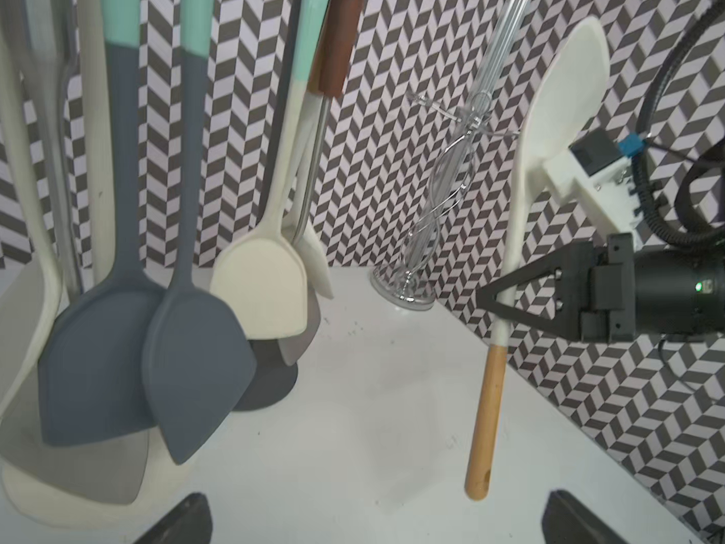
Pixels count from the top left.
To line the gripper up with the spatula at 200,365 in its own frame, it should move 11.6 cm to the left and 6.1 cm down.
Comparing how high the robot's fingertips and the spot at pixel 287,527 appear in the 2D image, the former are higher.
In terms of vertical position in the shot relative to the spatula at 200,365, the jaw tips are further down.
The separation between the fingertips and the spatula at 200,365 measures 19.2 cm.
